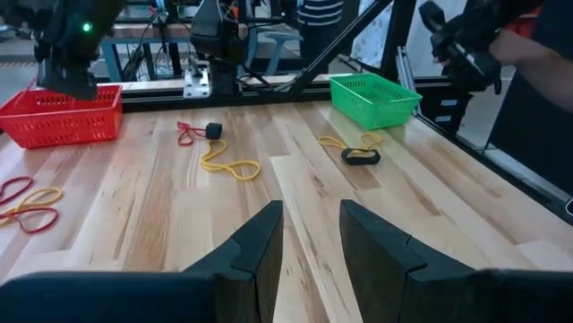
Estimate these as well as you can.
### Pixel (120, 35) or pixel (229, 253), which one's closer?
pixel (229, 253)

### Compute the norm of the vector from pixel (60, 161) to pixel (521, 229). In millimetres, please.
594

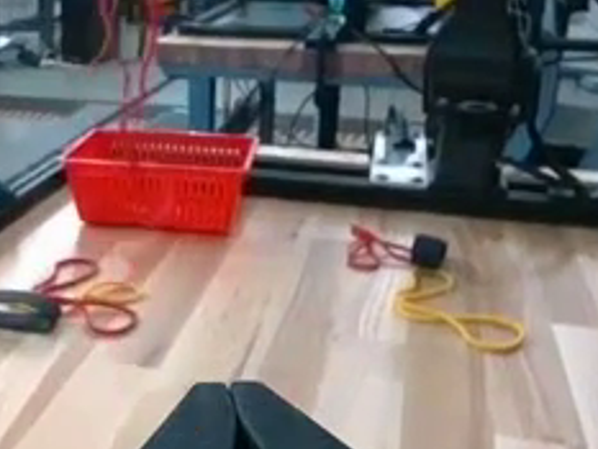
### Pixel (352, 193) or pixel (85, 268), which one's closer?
pixel (85, 268)

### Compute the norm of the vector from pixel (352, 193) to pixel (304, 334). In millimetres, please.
269

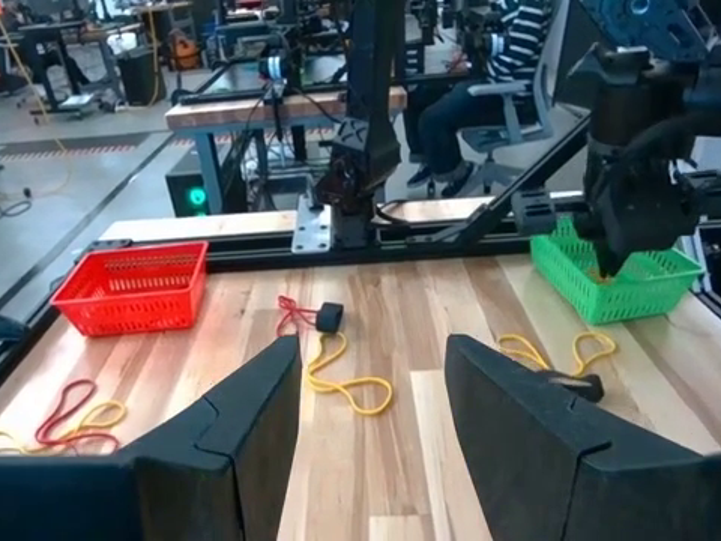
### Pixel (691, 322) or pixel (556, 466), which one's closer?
pixel (556, 466)

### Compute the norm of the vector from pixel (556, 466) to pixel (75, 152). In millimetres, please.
5015

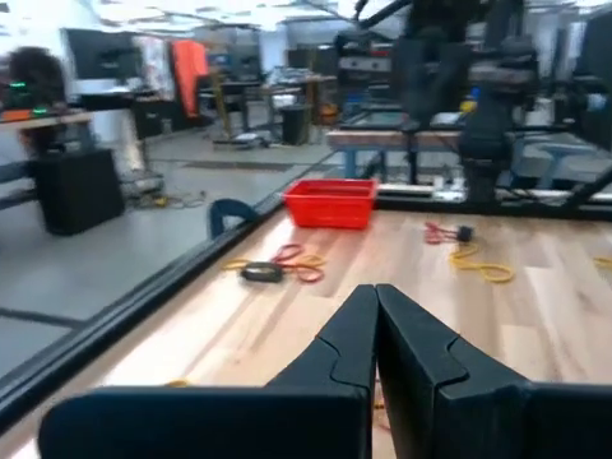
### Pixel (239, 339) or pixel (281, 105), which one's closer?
pixel (239, 339)

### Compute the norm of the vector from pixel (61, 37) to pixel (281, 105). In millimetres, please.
2480

